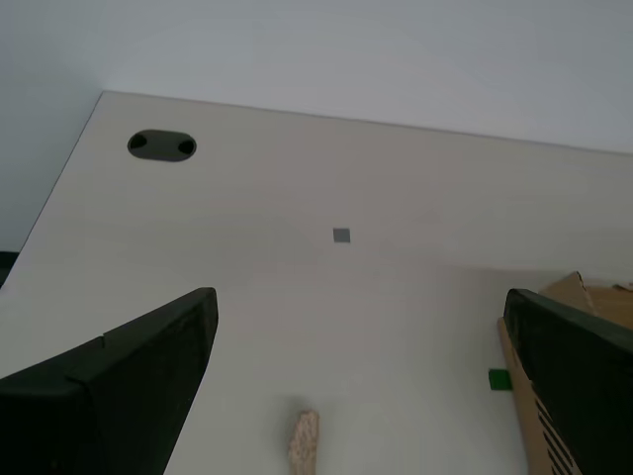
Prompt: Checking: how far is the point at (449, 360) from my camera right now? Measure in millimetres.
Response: 447

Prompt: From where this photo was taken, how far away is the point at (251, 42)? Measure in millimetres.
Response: 540

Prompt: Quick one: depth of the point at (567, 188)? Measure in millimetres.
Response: 624

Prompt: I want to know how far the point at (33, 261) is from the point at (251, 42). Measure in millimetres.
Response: 393

